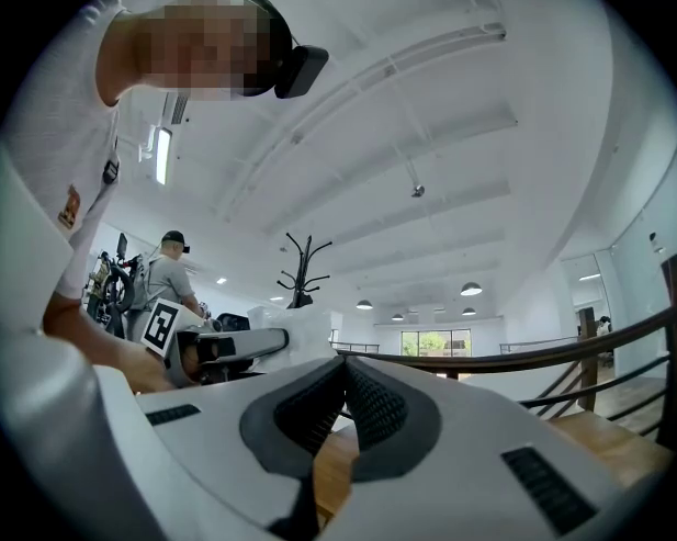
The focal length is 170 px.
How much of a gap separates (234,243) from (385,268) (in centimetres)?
547.4

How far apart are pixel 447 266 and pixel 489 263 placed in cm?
163.7

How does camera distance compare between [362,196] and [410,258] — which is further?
[410,258]

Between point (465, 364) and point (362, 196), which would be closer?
point (465, 364)

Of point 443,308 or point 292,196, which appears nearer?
point 292,196

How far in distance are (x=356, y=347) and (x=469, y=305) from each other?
5865 millimetres

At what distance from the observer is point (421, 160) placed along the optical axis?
2532mm

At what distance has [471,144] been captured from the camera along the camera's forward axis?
6.469 ft

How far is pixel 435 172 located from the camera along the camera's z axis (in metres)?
2.699

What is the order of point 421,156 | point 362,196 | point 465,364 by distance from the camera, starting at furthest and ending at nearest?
point 362,196 → point 421,156 → point 465,364

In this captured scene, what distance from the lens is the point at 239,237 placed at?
4976mm

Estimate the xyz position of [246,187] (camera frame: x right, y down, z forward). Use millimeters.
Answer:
(-2045, -1846, 3202)

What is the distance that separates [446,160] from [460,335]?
319.29 inches

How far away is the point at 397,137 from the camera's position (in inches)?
88.57

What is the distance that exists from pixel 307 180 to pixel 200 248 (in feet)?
17.965

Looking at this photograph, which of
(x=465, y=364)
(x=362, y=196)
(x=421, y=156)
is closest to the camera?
(x=465, y=364)

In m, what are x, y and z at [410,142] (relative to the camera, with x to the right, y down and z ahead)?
(1.211, -2.193, 2.268)

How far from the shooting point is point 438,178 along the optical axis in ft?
9.147

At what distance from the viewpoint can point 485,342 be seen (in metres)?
5.982

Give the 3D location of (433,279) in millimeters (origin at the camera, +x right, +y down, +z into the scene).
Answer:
(3723, 336, 5904)

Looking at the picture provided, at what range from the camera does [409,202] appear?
3.494 m

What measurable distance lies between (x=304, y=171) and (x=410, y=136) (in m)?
2.075

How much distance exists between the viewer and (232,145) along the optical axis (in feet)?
7.755
